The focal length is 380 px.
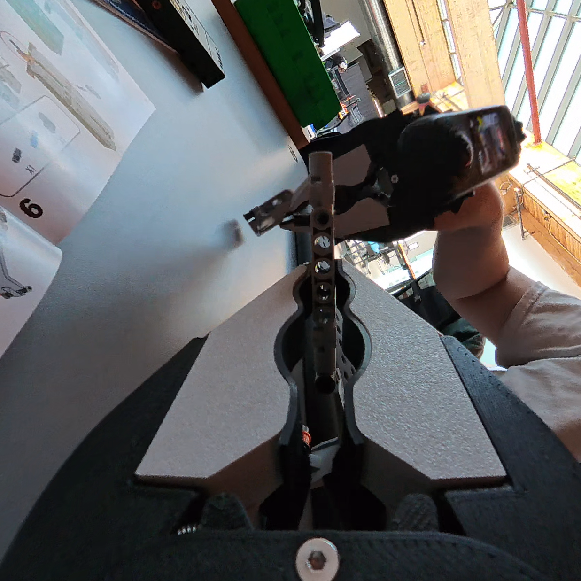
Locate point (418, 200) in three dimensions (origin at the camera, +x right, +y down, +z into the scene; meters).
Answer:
(0.092, -0.063, 0.260)

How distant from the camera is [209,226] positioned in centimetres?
29.6

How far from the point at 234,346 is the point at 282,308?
19 millimetres

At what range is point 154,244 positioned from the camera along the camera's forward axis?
223mm

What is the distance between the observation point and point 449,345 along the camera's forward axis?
0.289 feet

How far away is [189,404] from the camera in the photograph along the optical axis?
0.080 metres

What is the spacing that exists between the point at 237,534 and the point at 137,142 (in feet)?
0.842

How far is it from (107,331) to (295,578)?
14.3cm

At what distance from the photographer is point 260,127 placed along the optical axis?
599 mm

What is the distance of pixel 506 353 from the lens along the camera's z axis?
1.443ft

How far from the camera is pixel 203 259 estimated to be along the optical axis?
26.7 centimetres

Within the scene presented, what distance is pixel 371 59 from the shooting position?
438.8cm

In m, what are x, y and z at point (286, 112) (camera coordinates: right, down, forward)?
(-0.002, -0.395, 0.853)

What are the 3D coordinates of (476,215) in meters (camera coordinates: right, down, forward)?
(0.170, -0.068, 0.326)

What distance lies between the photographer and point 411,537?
50 mm
